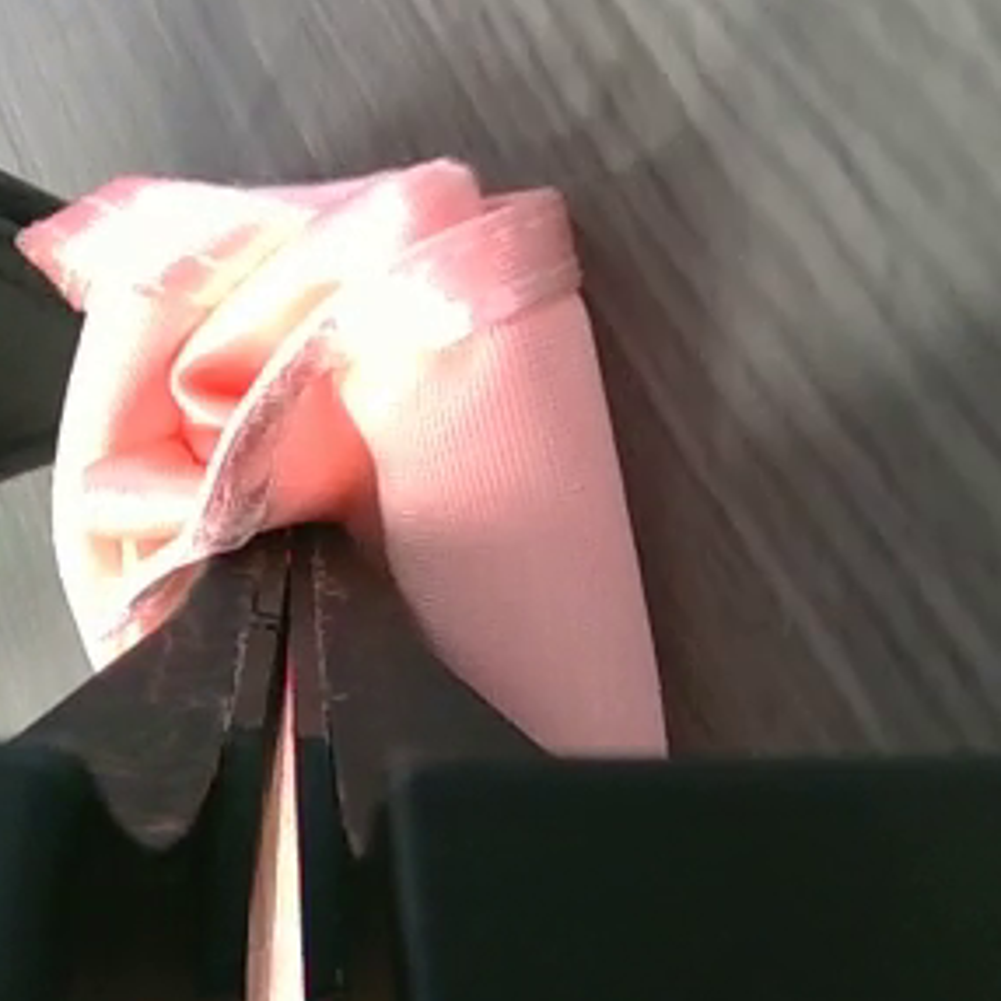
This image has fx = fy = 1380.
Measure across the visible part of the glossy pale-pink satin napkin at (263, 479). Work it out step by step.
Real size ≈ 5.2 cm
Endpoints: (54, 502), (611, 441)
Size in the image = √((611 − 54)² + (502 − 441)²) = 560 px
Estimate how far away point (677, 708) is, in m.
0.124
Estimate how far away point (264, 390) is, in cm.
11.4
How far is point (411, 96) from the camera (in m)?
0.144
